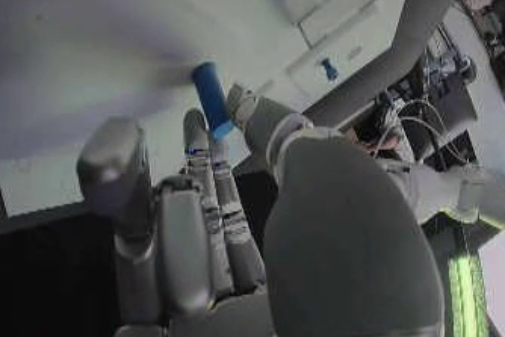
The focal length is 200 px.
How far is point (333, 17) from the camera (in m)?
0.135
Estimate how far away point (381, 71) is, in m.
0.413
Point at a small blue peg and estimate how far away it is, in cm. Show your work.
Pixel: (210, 100)
Edges: (200, 63), (224, 136)
Size in the image = sqrt((224 - 200)^2 + (136 - 63)^2) = 77 px
Real size ≈ 4.3 cm
Distance = focal length * real size / size in the image = 200 * 4.3 / 77 = 11.2 cm
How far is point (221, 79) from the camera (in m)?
0.161
